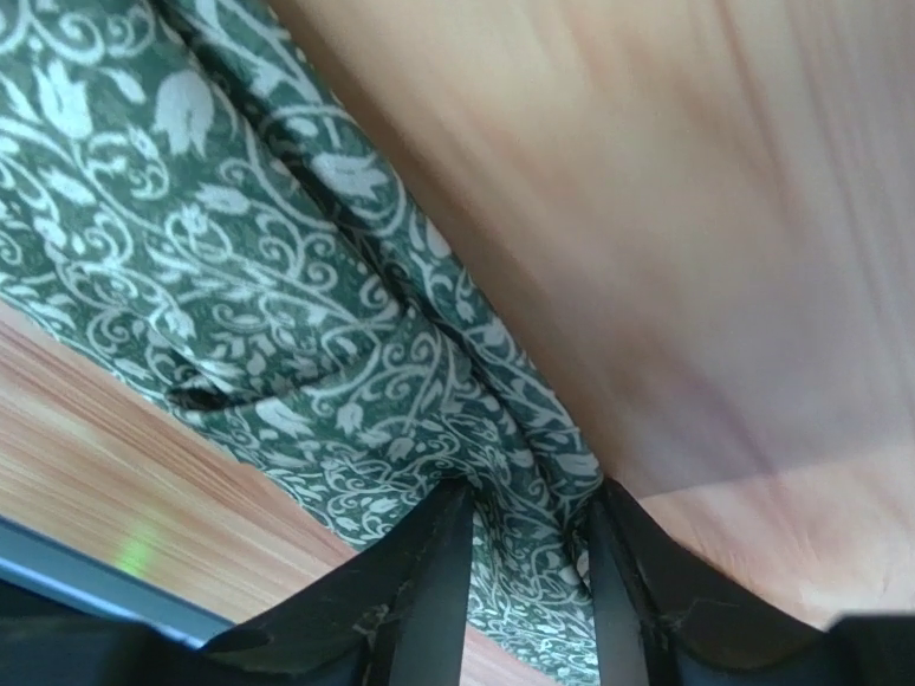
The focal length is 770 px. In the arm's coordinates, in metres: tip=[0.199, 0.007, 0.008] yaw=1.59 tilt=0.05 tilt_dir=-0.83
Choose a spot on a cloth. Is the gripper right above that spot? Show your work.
Cloth: at (95, 124)
Going straight down, the gripper lands at: (526, 489)
Offset right in the picture ≈ -0.044 m
Offset up in the picture ≈ 0.084 m
Picture right, in the arm's axes = (cos(yaw), sin(yaw)) = (cos(1.59), sin(1.59)) = (-0.019, 1.000)
Picture up, in the arm's axes = (-sin(yaw), cos(yaw)) = (-1.000, -0.019)
Move = offset right * picture right + offset up * picture up = -0.044 * (-0.019, 1.000) + 0.084 * (-1.000, -0.019) = (-0.083, -0.046) m
Goal = tip + move = (0.199, 0.007) + (-0.083, -0.046) = (0.116, -0.039) m
Length of the move = sqrt((-0.083)^2 + (-0.046)^2) = 0.095 m
Lined up (within 0.02 m)? 0.095 >= 0.02, so no
